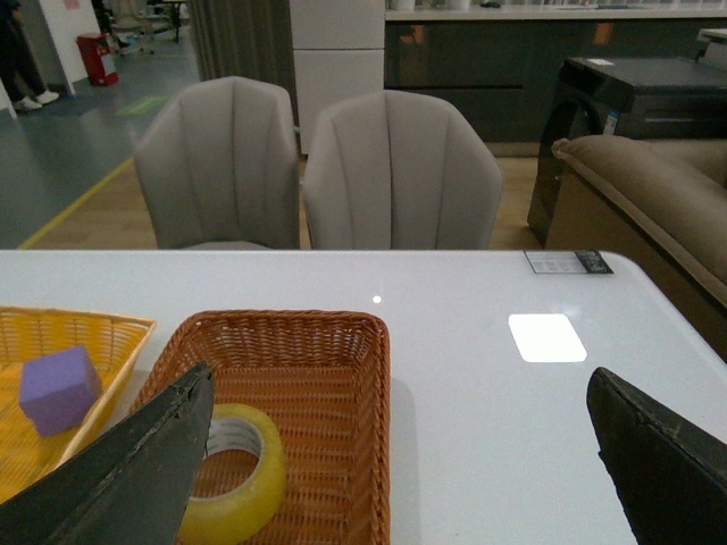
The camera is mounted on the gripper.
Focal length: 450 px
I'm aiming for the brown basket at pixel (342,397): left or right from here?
left

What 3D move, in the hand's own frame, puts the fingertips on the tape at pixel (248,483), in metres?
left by 0.105 m, down by 0.266 m, forward by 0.163 m

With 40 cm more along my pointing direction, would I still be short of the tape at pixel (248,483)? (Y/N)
N

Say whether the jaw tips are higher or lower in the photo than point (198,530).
higher

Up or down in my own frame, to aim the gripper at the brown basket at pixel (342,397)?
down

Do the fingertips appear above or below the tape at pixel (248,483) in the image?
above

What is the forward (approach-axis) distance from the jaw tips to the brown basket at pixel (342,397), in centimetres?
about 30.2 cm

